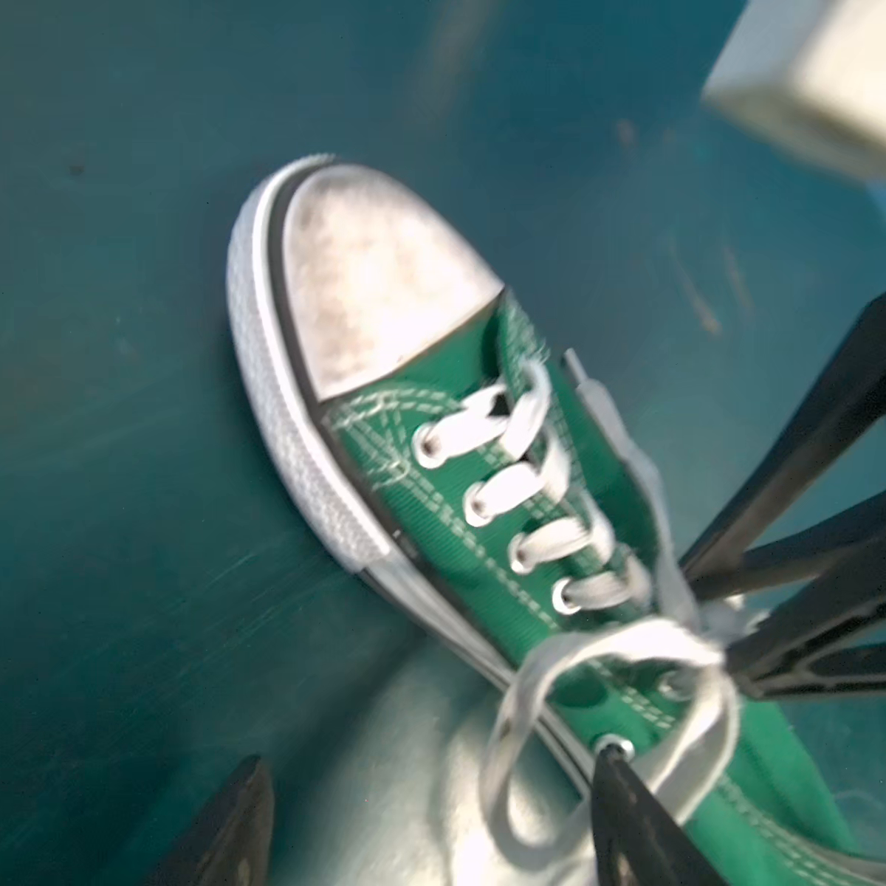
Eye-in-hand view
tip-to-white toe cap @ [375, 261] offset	1.1 centimetres left, 7.8 centimetres up, 6.6 centimetres forward
